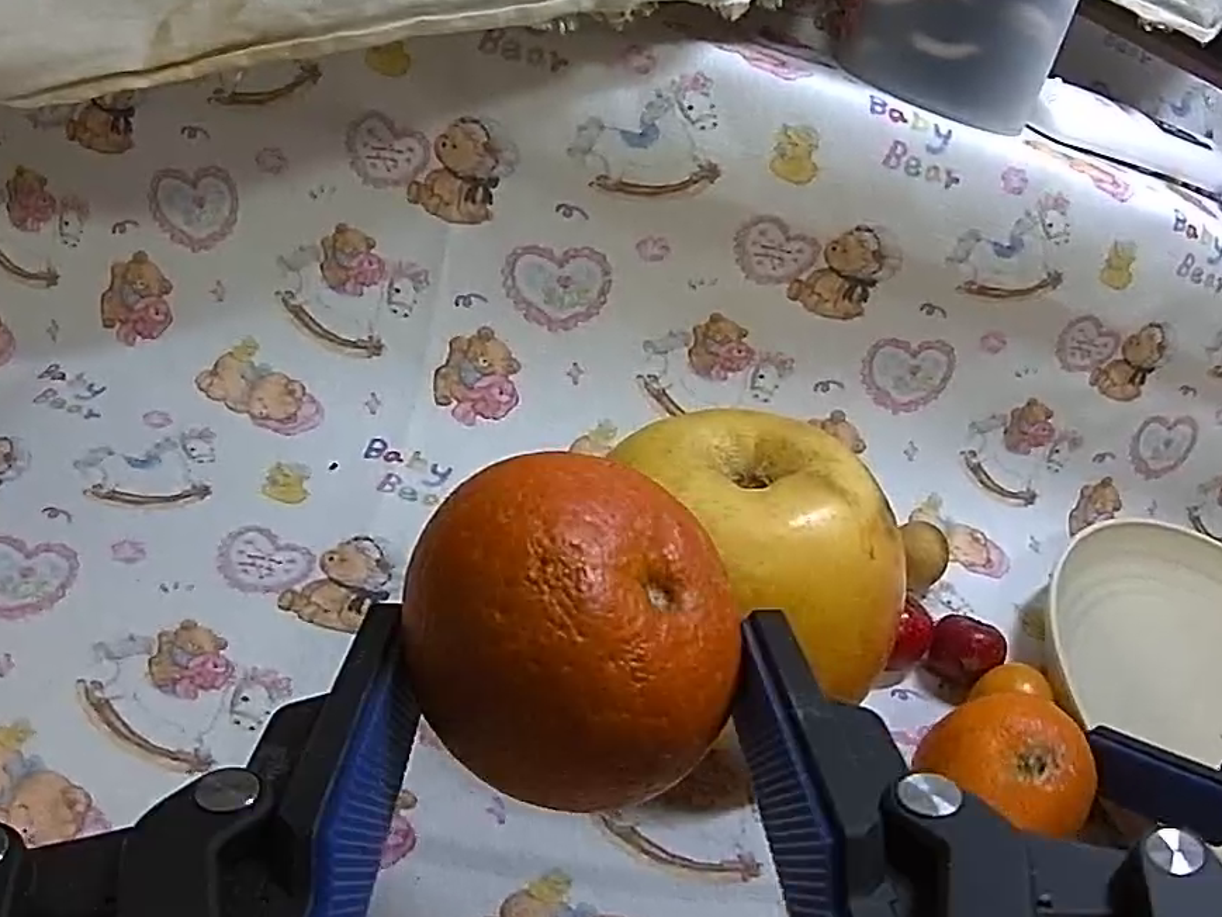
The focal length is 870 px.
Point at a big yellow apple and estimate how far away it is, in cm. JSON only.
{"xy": [795, 509], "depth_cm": 18.5}
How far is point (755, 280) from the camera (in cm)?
28.7
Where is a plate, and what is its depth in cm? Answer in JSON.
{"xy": [1186, 649], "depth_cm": 26.9}
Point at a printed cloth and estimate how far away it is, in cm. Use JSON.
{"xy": [37, 452], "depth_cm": 24.8}
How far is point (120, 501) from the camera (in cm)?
24.1
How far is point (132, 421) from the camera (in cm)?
27.3
